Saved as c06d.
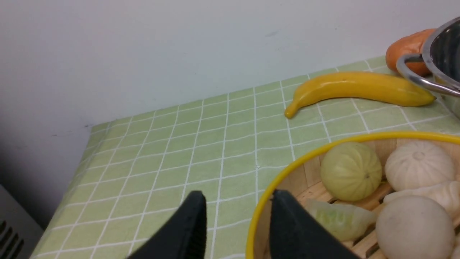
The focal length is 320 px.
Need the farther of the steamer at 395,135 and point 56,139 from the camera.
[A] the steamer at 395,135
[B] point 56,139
B

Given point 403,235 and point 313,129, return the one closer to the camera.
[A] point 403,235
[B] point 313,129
A

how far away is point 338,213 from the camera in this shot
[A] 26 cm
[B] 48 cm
A

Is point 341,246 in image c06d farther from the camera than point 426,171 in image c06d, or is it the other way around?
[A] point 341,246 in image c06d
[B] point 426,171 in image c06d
B

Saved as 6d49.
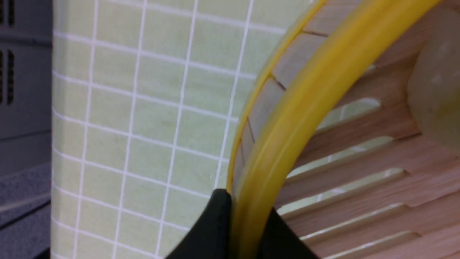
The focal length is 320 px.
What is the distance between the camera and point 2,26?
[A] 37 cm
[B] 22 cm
A

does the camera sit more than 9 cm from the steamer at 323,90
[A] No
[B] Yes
A

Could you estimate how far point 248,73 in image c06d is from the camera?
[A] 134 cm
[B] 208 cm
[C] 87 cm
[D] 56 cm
D

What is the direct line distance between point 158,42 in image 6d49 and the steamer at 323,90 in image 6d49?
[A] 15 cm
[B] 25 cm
B

